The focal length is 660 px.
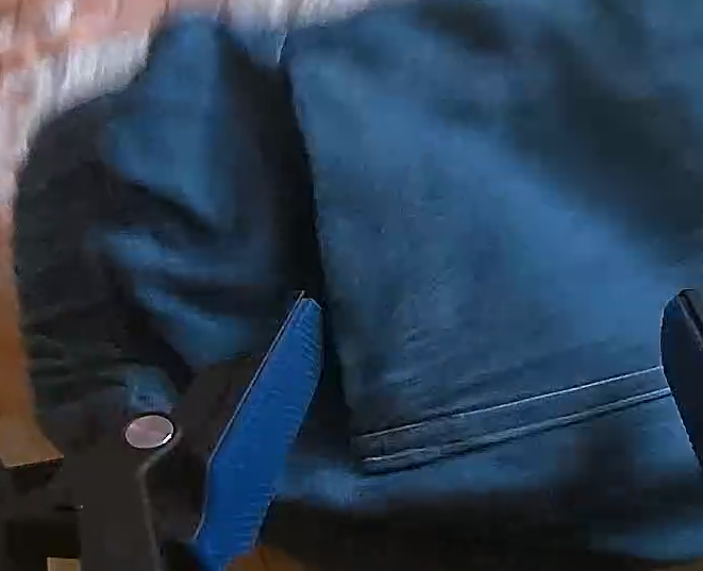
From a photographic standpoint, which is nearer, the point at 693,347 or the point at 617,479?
the point at 693,347

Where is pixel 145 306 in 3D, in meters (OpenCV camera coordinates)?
(-0.039, 0.005, 0.121)

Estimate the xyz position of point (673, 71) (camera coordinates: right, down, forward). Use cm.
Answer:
(9.6, -6.2, 17.2)

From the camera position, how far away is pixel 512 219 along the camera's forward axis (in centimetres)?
14.1

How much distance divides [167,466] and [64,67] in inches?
8.05

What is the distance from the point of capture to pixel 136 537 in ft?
0.209

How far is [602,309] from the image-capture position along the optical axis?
0.436ft

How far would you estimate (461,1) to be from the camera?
0.590 ft

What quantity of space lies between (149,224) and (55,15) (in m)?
0.182

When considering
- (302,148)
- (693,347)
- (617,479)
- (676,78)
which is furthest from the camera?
(676,78)

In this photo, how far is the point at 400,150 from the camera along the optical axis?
14.0cm

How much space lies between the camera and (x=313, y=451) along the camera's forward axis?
0.116 meters

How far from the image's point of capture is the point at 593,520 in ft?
0.375

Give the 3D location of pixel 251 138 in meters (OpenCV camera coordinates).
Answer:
(-0.021, -0.030, 0.134)

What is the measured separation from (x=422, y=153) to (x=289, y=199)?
0.107ft

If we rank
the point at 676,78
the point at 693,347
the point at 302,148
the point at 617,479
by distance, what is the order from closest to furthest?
the point at 693,347 → the point at 617,479 → the point at 302,148 → the point at 676,78

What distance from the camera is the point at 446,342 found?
4.78 inches

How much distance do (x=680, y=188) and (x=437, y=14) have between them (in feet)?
0.284

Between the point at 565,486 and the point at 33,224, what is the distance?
12.0 centimetres

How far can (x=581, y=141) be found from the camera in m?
0.168

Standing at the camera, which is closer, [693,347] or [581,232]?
[693,347]

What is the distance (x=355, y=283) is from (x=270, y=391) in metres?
0.035

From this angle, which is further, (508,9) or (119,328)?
(508,9)
